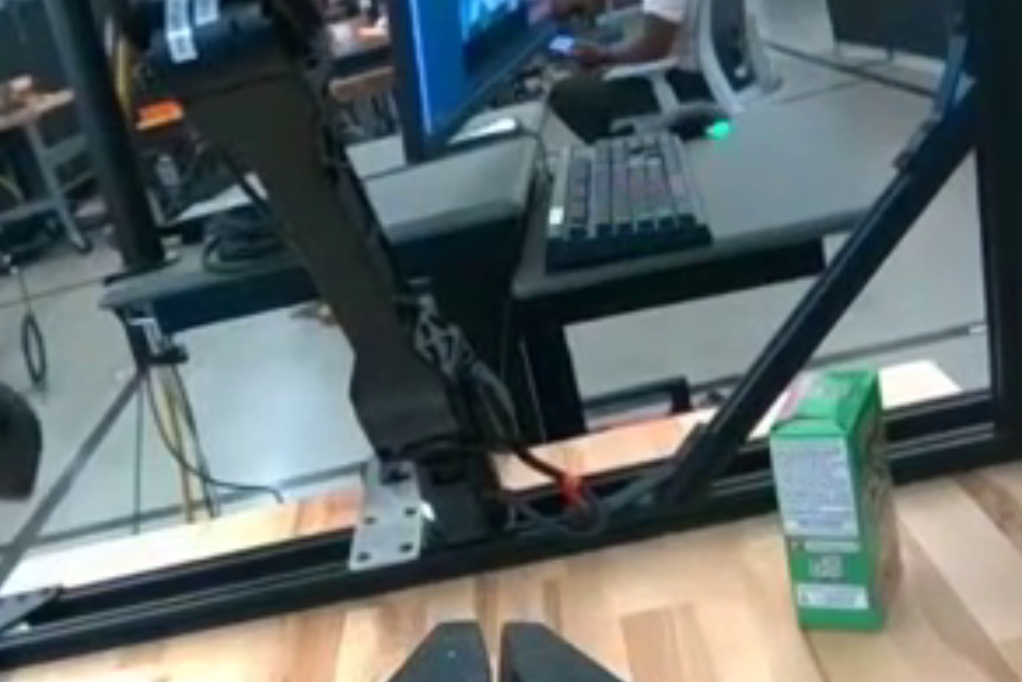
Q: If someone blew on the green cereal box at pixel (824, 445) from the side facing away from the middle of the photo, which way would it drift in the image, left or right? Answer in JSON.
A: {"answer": "left"}
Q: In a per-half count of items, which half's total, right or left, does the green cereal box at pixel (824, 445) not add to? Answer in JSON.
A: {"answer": "left"}
